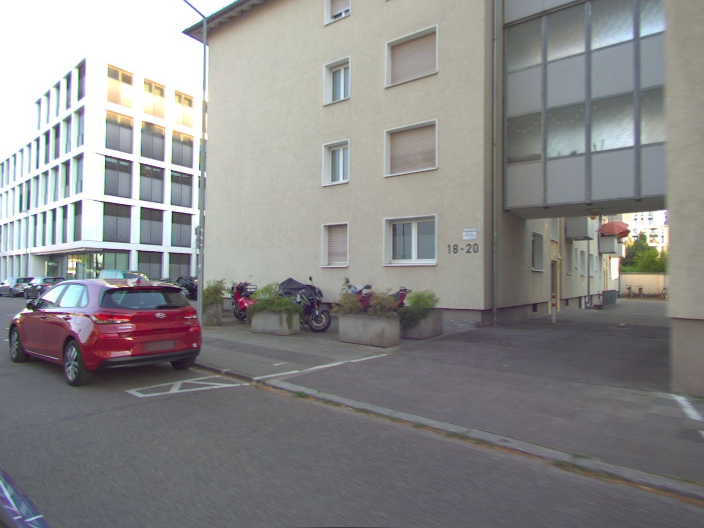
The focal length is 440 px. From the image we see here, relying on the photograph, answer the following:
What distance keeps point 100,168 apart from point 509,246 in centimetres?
3080

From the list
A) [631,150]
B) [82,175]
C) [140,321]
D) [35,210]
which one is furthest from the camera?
[35,210]

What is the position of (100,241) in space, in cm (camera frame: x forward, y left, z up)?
(3232, 1866, 162)

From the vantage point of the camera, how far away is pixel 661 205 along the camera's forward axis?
12.7 meters

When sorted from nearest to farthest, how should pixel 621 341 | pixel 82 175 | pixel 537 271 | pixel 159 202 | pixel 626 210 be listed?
pixel 621 341, pixel 626 210, pixel 537 271, pixel 82 175, pixel 159 202

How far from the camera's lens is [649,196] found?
11378 mm

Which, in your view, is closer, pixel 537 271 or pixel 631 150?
pixel 631 150

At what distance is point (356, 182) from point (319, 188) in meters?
1.55

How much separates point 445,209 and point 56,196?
121 ft

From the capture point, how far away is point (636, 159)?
11245 millimetres

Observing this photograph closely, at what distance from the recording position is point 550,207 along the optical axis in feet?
42.7

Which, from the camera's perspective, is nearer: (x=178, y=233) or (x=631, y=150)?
(x=631, y=150)

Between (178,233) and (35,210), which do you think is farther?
(35,210)

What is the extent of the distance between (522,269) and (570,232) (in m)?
7.83

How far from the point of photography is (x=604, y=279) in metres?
32.7

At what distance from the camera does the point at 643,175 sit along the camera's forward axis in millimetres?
11142

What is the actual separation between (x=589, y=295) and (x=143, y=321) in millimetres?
27795

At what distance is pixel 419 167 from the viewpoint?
13352mm

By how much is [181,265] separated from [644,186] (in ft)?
114

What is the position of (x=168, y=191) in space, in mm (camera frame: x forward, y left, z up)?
(36828, 15435, 5958)

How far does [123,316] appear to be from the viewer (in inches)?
234

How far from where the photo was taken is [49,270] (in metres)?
36.6

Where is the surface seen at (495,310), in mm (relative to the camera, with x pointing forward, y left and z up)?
(12240, -3987, -1258)
